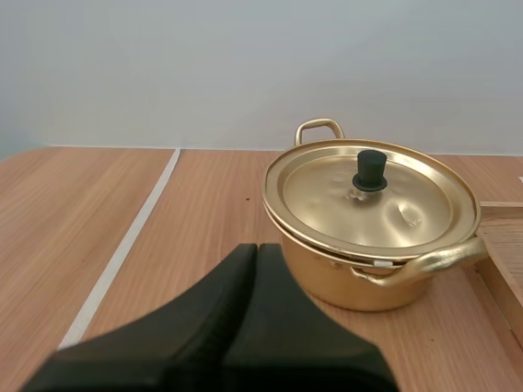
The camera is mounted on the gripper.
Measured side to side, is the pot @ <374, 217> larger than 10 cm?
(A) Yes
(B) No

A

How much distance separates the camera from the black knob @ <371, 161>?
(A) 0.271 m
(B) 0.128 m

A

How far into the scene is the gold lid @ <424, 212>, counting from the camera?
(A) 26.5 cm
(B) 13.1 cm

A

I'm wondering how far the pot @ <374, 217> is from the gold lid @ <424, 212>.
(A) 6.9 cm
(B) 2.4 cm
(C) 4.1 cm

C

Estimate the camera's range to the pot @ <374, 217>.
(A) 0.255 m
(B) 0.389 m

A

